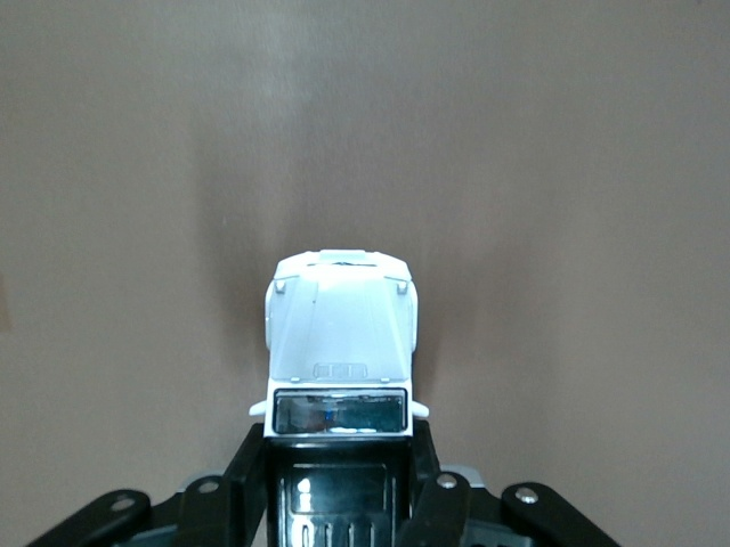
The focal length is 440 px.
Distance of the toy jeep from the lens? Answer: About 13.6 centimeters.
